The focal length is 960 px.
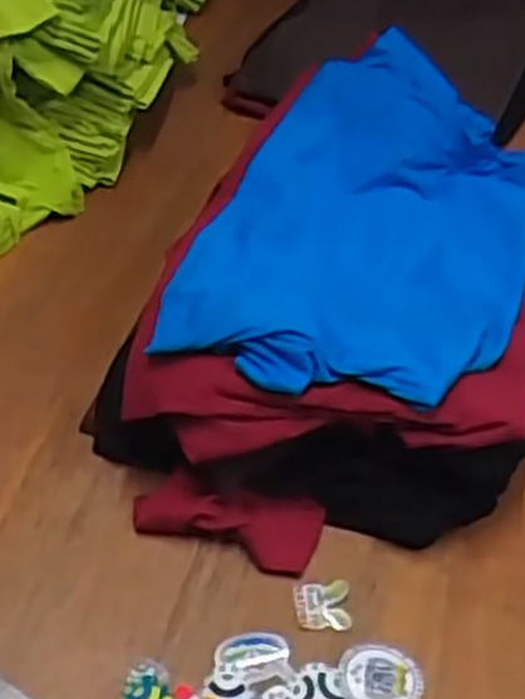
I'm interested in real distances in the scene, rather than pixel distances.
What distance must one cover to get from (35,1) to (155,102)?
0.223 meters

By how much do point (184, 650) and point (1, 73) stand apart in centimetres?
63.1

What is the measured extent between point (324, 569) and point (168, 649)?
0.512 ft

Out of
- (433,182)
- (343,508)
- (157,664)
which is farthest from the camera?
(433,182)

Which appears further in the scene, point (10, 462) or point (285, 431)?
point (10, 462)

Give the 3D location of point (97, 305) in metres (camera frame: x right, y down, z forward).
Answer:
(-0.182, -0.049, 1.044)

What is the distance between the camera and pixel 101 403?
93.0 centimetres

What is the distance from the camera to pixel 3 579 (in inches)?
31.48

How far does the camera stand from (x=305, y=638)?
0.798 m

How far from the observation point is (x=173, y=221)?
1.189 meters

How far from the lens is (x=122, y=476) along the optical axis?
88.8 cm

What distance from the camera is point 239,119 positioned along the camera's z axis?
1278mm

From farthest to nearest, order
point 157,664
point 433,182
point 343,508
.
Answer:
point 433,182
point 343,508
point 157,664

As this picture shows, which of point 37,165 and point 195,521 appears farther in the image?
point 37,165

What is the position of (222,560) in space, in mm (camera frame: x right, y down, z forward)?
(-35, 180, 838)

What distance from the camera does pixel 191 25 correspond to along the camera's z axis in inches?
55.55

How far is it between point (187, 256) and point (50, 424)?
208 mm

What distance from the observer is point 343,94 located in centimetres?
109.2

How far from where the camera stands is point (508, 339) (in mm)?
923

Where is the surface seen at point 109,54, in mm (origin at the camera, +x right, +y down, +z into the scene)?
(-175, -337, 1066)

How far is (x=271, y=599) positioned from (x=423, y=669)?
133 millimetres

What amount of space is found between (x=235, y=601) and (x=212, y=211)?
1.378ft

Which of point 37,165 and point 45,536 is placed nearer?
point 45,536
